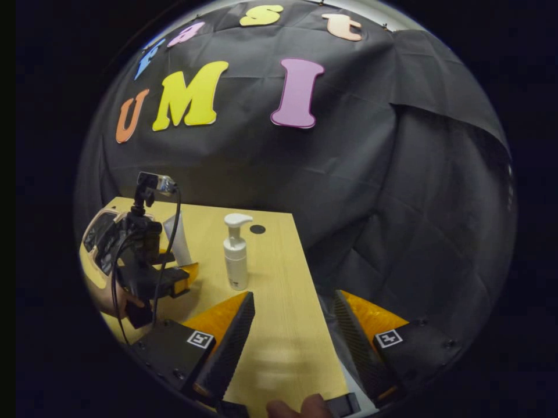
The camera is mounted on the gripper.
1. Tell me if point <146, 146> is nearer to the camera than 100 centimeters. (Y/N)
Y
